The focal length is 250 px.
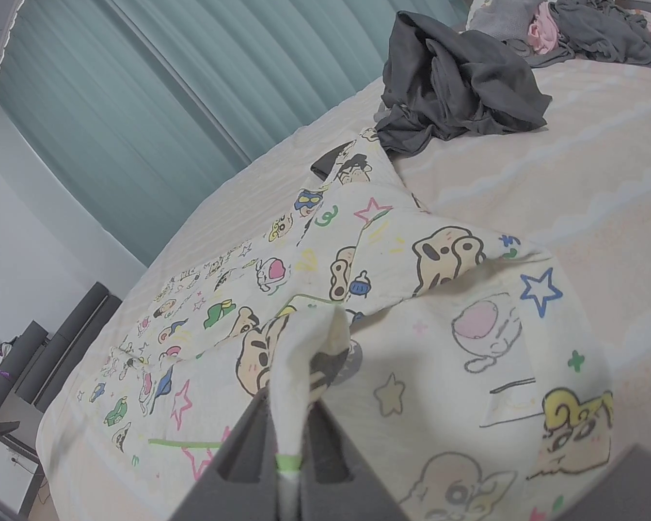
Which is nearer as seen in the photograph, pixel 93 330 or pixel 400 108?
pixel 400 108

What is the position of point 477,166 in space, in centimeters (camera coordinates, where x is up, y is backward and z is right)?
(8.2, -20.6, 14.0)

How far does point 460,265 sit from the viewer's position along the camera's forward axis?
0.410ft

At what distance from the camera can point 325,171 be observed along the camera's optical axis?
1.220ft

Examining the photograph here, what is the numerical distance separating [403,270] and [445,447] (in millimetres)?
91

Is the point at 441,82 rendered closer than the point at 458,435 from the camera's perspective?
No

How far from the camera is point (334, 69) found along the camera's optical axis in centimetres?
116.4

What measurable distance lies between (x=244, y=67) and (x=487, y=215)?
1.528 meters

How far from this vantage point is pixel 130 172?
149.7 centimetres

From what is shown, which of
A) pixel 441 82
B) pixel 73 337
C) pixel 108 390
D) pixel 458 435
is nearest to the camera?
pixel 458 435

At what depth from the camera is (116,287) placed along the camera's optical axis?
5.899 feet

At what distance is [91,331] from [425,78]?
2.477 meters

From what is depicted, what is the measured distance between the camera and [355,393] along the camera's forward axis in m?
0.127

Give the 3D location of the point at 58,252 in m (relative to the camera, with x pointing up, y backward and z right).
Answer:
(0.059, -1.373, -2.228)

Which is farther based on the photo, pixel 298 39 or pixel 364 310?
pixel 298 39

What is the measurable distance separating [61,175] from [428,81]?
2.762m

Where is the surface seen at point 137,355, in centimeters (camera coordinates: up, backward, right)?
(-15.6, -31.3, -29.1)

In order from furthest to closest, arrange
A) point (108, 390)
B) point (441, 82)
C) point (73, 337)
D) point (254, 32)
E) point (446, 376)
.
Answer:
point (73, 337) > point (254, 32) > point (108, 390) > point (441, 82) > point (446, 376)

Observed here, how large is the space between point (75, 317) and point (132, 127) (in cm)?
160.5

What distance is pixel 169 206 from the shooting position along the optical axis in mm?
1718

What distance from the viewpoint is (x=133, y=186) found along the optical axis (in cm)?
157.5

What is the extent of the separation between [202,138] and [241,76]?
0.475 m

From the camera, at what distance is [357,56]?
3.677 ft
